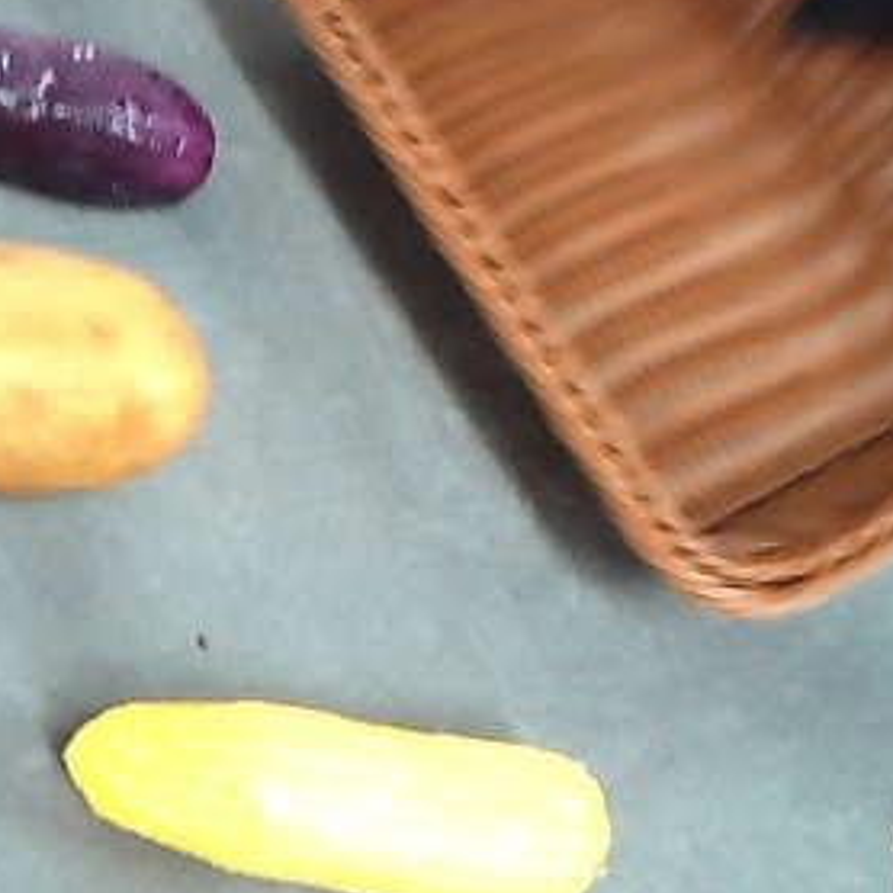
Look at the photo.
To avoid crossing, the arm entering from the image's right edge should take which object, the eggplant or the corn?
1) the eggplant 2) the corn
2
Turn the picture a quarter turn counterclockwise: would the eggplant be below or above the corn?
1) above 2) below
2
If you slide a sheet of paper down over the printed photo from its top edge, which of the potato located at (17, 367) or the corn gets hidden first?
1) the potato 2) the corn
1
